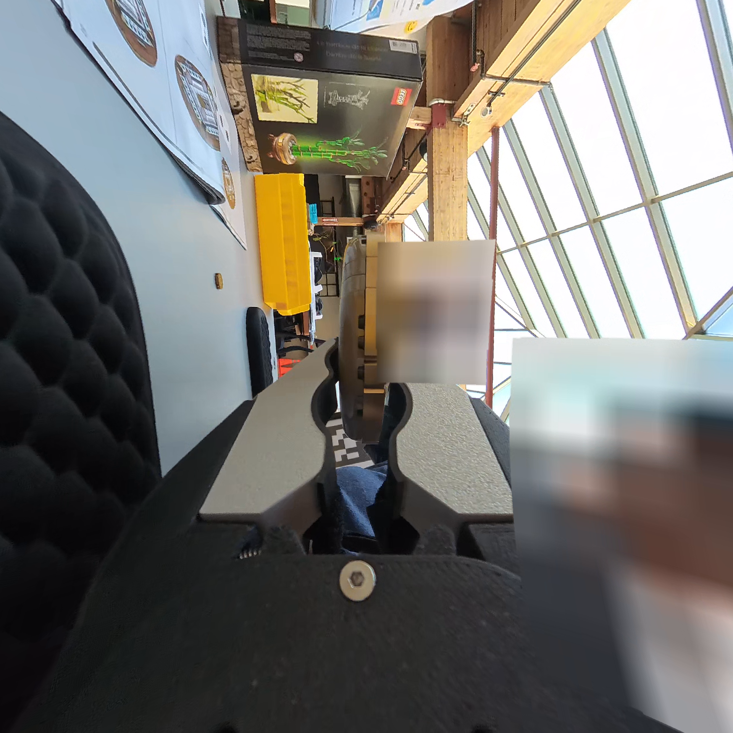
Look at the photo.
Question: Camera distance of the point at column 57, row 126?
Answer: 0.11 m, roughly.

Question: Give me the range from the camera to the point at column 639, row 63.
Answer: Close to 3.29 m.

Question: Quick one: depth of the point at column 660, row 326?
Answer: Estimated at 4.52 m.

Question: The point at column 411, row 18 is how far from the camera?
Answer: Around 0.50 m.

